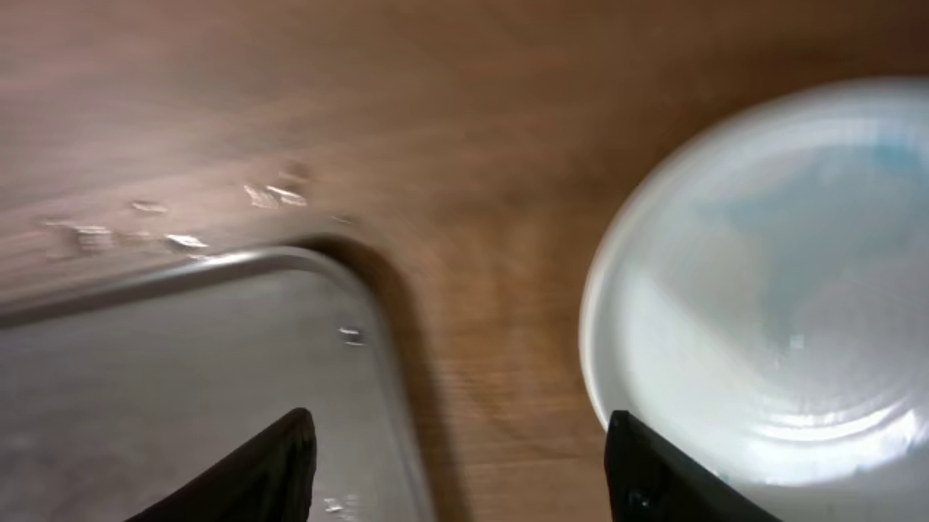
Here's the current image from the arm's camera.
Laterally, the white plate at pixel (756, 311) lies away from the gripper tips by 5 inches to the right.
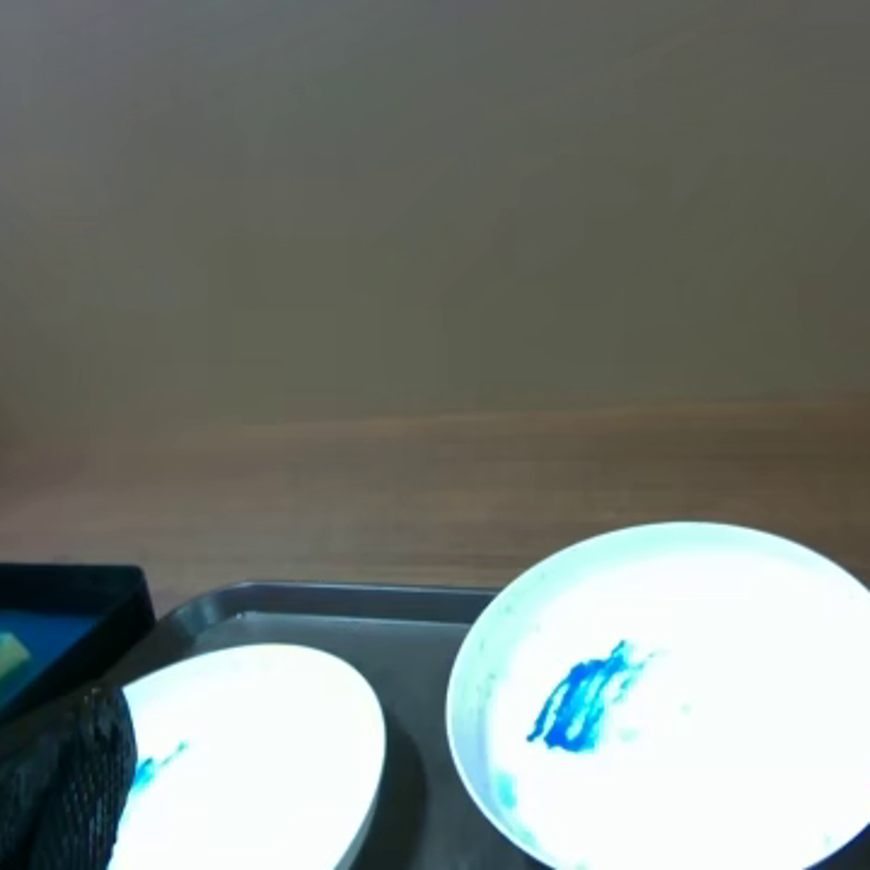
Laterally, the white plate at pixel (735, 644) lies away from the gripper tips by 4 inches to the right.
